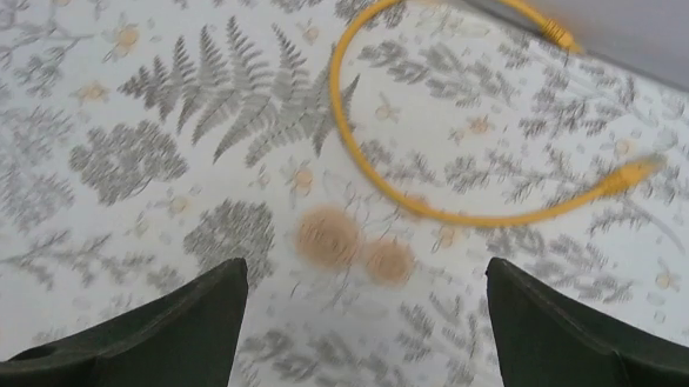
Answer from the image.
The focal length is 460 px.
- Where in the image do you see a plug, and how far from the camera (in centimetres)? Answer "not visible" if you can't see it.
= (635,172), 30 centimetres
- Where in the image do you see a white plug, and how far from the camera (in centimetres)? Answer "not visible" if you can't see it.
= not visible
